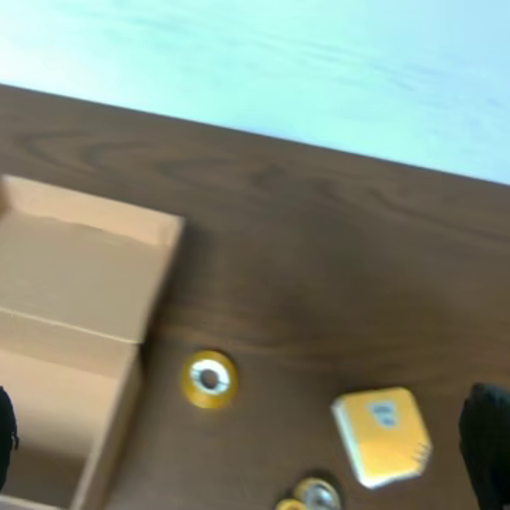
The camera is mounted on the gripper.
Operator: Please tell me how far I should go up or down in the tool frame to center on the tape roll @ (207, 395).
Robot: 10 in down
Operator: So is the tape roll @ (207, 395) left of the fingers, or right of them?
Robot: Left
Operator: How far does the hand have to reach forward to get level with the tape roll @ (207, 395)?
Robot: 11 in
